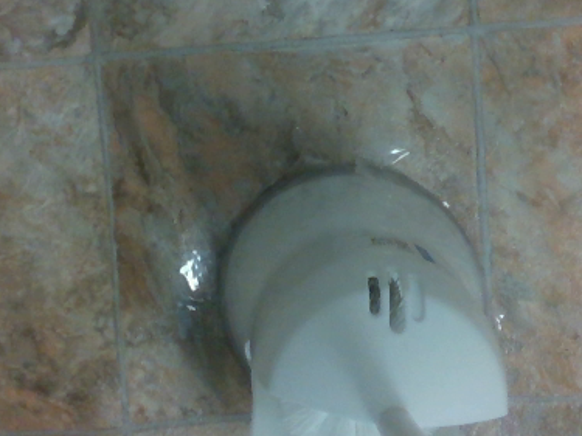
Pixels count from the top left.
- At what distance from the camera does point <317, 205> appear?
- 0.435 metres
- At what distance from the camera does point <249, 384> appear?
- 0.494 metres
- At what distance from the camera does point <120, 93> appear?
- 0.467 metres
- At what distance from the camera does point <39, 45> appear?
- 0.462 metres
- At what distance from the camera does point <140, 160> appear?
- 0.473 metres
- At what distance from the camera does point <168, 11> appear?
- 0.460 metres
